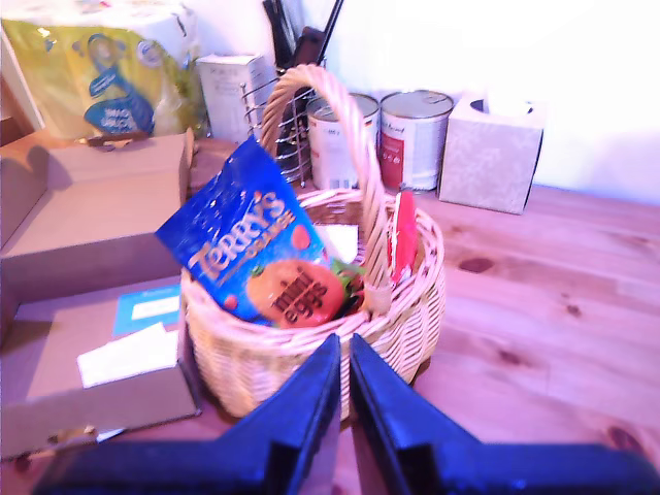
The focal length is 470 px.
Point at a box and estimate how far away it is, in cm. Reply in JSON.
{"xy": [491, 150], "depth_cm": 58.8}
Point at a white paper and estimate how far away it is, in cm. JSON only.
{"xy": [147, 350], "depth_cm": 45.8}
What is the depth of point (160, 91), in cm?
73.3
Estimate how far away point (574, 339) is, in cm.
45.1
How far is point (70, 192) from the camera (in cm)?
61.9
